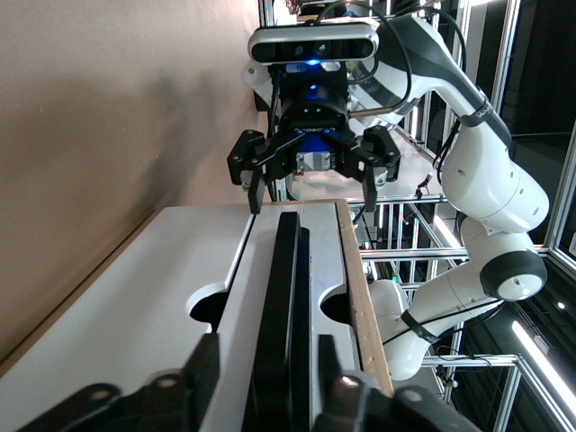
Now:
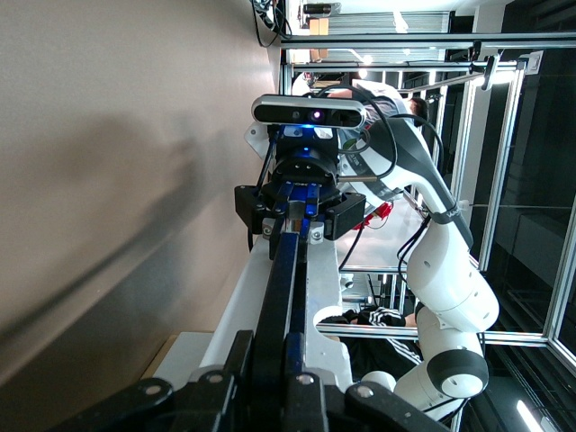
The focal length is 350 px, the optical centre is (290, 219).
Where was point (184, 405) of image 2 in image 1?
on the gripper
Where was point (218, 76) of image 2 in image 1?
out of view
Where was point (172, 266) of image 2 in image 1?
[145, 129]
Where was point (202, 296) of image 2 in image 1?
[188, 184]
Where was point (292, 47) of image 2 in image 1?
out of view
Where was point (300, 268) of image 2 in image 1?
moved
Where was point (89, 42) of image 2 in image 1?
out of view
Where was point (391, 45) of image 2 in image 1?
out of view
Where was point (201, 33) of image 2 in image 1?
out of view
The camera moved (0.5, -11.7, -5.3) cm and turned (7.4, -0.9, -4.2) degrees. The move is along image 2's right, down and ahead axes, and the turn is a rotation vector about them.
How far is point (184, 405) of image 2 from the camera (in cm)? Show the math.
Same point in image 1: it moves with the camera, so can't triangulate
Estimated depth ≈ 10.2 cm
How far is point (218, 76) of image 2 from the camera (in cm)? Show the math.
Same point in image 1: out of view, so can't triangulate
Estimated depth ≈ 59.3 cm
